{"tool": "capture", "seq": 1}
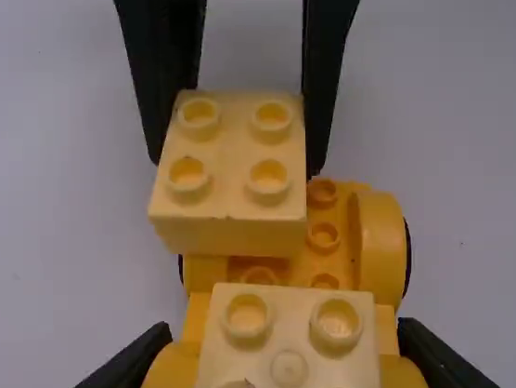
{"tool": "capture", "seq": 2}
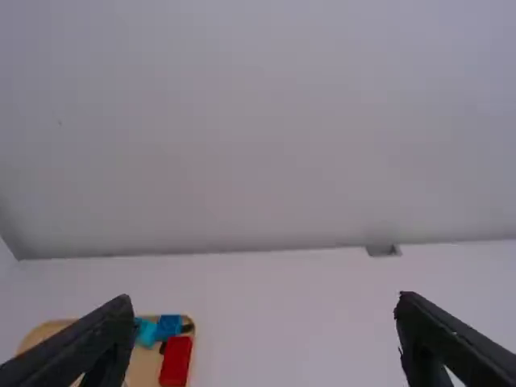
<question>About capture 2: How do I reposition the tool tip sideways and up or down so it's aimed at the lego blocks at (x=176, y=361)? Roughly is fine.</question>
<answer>Jog 124 millimeters left and 325 millimeters down.</answer>
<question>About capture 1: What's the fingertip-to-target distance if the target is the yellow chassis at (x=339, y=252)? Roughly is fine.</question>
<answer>About 27 millimeters from the yellow chassis at (x=339, y=252).</answer>
